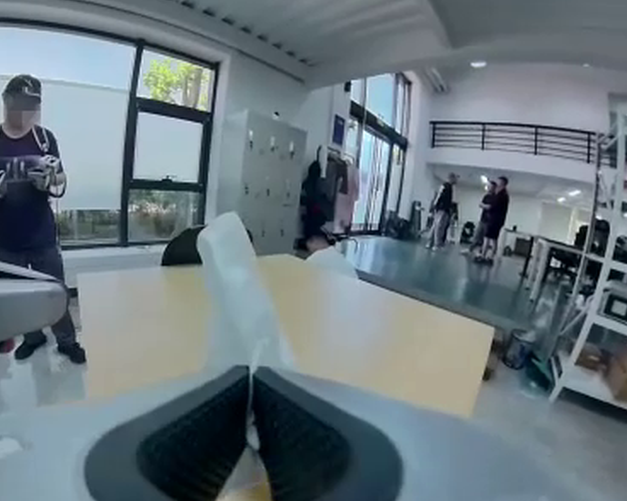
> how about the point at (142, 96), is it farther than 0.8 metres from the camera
yes
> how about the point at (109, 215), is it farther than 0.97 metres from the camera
yes
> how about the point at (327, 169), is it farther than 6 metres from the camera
no
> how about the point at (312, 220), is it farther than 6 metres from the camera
no
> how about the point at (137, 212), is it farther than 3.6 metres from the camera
no
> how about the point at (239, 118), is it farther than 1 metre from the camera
yes
